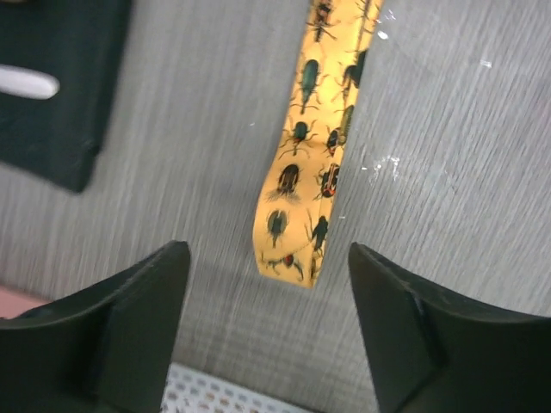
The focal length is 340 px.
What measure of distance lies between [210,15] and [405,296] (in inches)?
8.28

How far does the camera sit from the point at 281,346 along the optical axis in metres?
0.245

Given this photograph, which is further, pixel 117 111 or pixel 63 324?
pixel 117 111

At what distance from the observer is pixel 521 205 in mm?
205

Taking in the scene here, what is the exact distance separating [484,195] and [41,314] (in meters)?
0.226

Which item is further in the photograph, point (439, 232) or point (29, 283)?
point (29, 283)

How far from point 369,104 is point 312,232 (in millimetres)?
92

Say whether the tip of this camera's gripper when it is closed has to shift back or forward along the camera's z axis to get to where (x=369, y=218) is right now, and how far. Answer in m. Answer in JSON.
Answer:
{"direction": "forward", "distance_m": 0.071}

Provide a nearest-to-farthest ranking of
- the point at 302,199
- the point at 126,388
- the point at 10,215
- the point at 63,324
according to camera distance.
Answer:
the point at 63,324 → the point at 126,388 → the point at 302,199 → the point at 10,215

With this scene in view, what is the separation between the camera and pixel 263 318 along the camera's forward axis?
0.244 meters

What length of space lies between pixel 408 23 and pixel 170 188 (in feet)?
0.607

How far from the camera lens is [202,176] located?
0.234 m

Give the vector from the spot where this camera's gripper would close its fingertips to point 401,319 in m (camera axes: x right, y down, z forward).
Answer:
(0.037, 0.011, -0.060)

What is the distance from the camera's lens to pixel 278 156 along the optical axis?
0.672ft

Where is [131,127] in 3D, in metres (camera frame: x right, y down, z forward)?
(-0.102, -0.057, 0.237)

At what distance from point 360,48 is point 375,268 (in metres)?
0.144

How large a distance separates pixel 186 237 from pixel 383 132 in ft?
0.499

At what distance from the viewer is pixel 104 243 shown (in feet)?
0.837

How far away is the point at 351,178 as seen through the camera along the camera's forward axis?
21.8 centimetres

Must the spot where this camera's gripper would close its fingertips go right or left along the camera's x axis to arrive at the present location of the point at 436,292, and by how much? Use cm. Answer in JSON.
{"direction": "right", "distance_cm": 4.6}

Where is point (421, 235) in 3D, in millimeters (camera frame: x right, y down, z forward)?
(93, 17, 217)

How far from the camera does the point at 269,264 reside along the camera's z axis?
200mm

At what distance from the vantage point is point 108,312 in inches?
2.97

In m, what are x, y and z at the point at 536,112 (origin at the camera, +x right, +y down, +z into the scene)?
(0.152, -0.056, 0.195)

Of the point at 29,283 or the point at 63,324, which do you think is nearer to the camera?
the point at 63,324

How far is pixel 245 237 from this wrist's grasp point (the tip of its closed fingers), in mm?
89

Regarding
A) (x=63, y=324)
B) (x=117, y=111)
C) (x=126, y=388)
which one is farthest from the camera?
(x=117, y=111)
